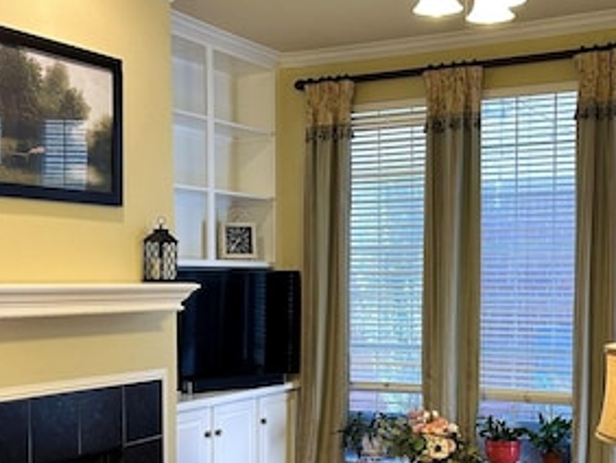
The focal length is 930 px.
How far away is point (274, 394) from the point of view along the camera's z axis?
5996 mm

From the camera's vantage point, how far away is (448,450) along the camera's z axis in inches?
146

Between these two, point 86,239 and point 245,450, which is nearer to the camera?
point 86,239

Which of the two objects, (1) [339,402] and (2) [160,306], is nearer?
(2) [160,306]

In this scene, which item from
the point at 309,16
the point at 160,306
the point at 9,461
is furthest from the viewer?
the point at 309,16

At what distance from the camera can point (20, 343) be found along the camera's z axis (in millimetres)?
4018

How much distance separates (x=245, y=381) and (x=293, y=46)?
222 cm

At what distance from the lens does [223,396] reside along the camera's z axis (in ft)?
18.1

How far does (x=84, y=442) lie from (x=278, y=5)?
8.49 feet

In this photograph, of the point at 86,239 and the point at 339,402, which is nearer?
the point at 86,239

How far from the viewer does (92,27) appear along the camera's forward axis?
4.49 metres

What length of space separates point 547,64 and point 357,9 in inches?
47.0

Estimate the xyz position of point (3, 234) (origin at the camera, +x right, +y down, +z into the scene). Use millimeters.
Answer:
(-1276, 20, 4020)

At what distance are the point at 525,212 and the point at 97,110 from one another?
2.58 m

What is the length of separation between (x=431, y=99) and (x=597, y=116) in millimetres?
1053

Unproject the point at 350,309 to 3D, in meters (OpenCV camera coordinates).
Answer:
(0.29, 0.52, 6.13)

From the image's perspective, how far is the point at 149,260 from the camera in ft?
15.4

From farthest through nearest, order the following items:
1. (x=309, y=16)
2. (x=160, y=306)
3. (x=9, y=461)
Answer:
1. (x=309, y=16)
2. (x=160, y=306)
3. (x=9, y=461)

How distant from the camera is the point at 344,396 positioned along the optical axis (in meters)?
6.03

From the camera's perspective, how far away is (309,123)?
6292 mm

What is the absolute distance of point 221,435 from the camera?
215 inches

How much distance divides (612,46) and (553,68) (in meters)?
0.39

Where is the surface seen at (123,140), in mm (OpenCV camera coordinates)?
(-884, -431, 4602)
